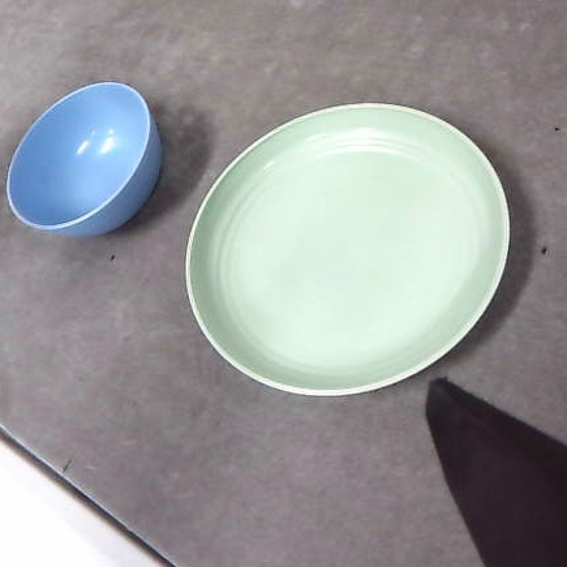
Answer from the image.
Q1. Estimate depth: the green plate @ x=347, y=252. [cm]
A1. 38.0 cm.

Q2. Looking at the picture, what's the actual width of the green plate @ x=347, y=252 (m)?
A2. 0.194 m.

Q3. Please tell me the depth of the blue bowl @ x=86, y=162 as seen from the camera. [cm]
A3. 51.6 cm.

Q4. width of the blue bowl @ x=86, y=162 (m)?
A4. 0.129 m.

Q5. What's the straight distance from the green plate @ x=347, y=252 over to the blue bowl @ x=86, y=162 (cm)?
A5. 25.3 cm.

